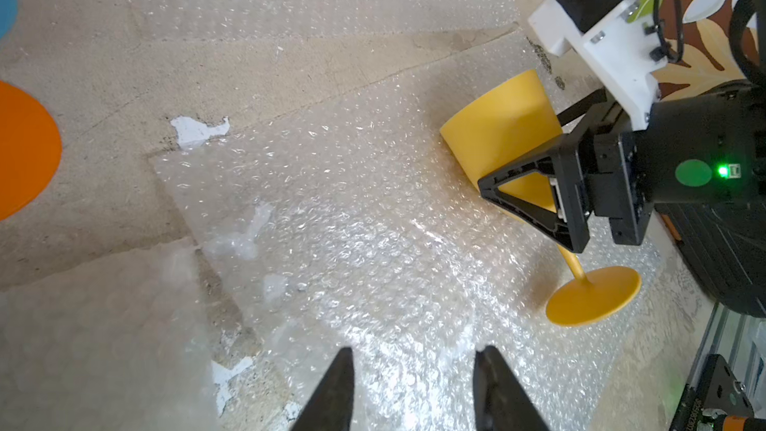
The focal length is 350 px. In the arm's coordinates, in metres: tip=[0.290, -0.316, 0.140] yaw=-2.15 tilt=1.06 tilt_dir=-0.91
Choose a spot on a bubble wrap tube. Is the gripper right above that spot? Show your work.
Bubble wrap tube: pixel (71, 390)
Spot straight below the gripper: (304, 370)
Error right in the image ≈ -0.095 m
Error up in the image ≈ -0.007 m
Image right, in the arm's axes = (cos(yaw), sin(yaw)) = (cos(-2.15), sin(-2.15)) = (-0.547, -0.837)
Image up, in the arm's axes = (-sin(yaw), cos(yaw)) = (0.837, -0.547)
Move = error right * image right + error up * image up = -0.095 * (-0.547, -0.837) + (-0.007) * (0.837, -0.547) = (0.046, 0.083) m
New position = tip + move = (0.290, -0.316) + (0.046, 0.083) = (0.336, -0.233) m
Length of the move = sqrt(0.046^2 + 0.083^2) = 0.095 m
Lined up (within 0.02 m)? 0.095 >= 0.02, so no
